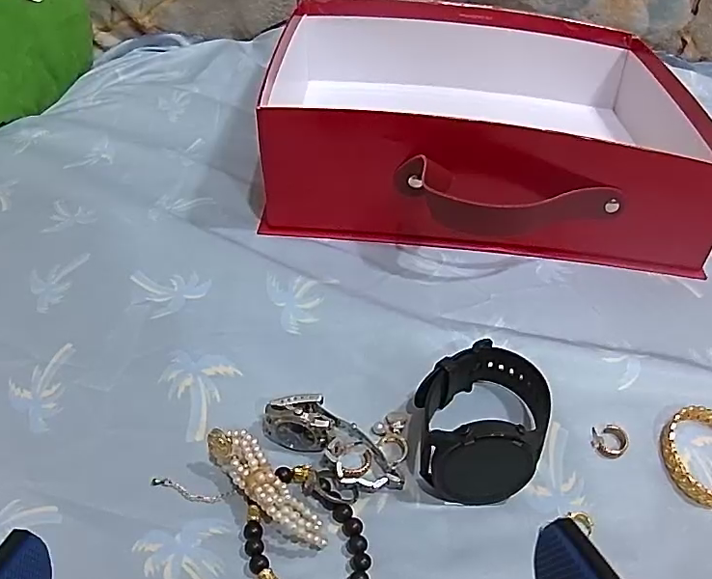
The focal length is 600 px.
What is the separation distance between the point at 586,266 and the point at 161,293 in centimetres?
27.9

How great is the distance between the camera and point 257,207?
0.41 meters

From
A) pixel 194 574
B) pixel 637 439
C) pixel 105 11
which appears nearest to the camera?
pixel 194 574

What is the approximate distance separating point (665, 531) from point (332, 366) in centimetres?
19.0

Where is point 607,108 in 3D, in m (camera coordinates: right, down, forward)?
(0.263, -0.191, 0.560)

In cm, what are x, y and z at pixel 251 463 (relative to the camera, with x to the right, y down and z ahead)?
(-4.4, 7.3, 24.0)

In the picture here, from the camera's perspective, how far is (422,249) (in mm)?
388

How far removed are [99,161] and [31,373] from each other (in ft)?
0.78

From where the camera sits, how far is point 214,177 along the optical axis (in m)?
0.45

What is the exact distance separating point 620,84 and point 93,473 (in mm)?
573

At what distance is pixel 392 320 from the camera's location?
0.33 m

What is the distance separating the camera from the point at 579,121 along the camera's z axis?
54.1 centimetres

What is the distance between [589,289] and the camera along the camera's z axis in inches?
14.49

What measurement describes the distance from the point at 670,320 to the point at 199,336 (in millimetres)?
296

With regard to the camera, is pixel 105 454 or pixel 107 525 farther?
pixel 105 454

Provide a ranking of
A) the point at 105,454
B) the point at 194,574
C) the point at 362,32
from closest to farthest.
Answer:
the point at 194,574, the point at 105,454, the point at 362,32

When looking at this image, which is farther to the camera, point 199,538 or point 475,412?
point 475,412

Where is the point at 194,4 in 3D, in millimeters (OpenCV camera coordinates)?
(-180, -343, 630)

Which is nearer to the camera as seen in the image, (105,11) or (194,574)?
(194,574)

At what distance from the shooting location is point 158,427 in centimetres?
27.0

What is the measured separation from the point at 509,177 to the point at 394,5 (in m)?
0.26

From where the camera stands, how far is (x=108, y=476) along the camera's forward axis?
247mm

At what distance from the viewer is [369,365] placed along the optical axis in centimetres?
30.8
